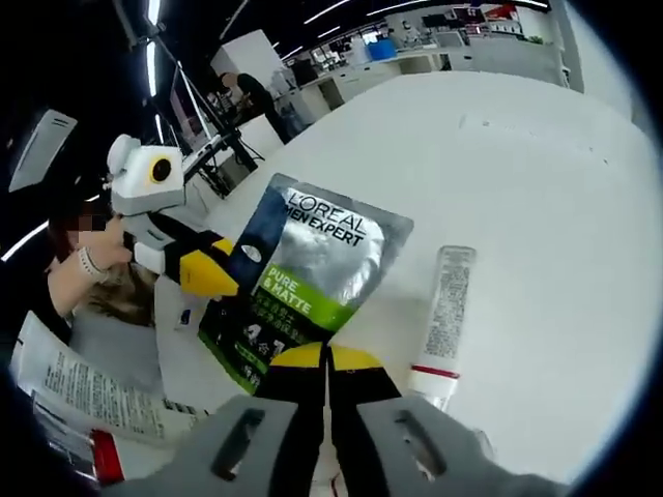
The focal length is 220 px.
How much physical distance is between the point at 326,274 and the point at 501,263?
129mm

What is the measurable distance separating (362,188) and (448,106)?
296 millimetres

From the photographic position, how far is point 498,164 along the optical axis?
0.180 m

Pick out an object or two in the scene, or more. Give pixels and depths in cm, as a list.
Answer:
- white tube (439,316): 10.3 cm

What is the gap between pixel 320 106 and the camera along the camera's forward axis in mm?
3049

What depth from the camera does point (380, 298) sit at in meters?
0.157

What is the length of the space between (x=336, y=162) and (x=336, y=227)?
0.769ft

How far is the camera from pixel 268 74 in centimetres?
287.8

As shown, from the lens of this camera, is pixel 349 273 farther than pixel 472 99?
No

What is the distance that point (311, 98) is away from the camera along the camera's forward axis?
9.489 ft

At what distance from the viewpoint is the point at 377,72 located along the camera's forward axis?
181.9cm

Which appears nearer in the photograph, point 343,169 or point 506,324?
point 506,324

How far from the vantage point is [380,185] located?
0.243m

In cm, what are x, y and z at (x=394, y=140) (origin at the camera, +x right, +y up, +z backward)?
(10.1, 16.8, -30.3)

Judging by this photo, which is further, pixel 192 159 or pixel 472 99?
pixel 192 159

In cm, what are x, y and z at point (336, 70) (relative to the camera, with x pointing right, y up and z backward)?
(8.4, 243.9, -228.3)

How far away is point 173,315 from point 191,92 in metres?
0.482

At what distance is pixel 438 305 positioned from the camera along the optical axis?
10.7 centimetres
